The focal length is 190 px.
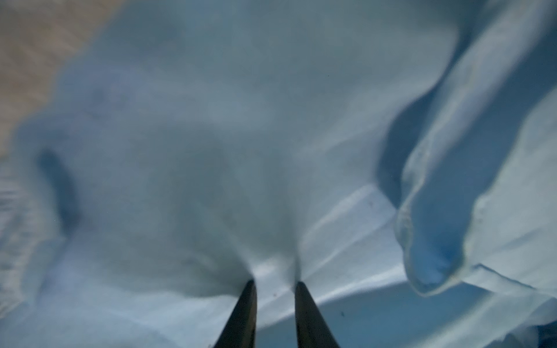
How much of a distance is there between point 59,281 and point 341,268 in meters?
0.113

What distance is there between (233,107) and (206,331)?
0.331 feet

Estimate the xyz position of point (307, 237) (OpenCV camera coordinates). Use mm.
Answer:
(15, 25, 88)

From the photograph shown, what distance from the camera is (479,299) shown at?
11.2 cm

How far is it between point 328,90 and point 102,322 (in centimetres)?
11.9

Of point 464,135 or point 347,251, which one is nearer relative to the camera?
point 464,135

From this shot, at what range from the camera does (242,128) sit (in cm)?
6.3

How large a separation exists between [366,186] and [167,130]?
2.94 inches

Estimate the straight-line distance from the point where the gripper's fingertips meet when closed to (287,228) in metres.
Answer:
0.033

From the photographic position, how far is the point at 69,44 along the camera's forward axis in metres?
0.047

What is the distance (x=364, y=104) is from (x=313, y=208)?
1.62 inches

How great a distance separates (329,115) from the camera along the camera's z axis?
6.4 centimetres

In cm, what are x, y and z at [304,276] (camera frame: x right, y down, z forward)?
(1.5, 4.6, 9.8)

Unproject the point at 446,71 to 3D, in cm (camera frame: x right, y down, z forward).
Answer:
(5.0, -2.9, 5.7)

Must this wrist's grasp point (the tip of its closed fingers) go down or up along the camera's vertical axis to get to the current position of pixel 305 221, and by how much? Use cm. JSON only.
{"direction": "up", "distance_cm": 3.3}

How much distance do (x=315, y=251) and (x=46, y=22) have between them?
108 millimetres

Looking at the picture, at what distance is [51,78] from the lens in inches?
1.91

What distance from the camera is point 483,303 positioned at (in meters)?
0.114

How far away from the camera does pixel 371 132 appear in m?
0.066

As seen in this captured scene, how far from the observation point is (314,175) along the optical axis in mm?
75

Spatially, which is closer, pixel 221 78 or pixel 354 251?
pixel 221 78

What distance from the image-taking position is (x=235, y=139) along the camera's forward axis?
0.065 metres

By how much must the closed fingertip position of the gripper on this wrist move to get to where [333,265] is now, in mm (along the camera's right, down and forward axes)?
(30, -10, 4)

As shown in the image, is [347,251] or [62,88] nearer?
[62,88]

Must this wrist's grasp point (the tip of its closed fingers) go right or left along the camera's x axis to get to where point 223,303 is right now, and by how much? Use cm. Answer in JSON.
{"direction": "left", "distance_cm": 2.3}
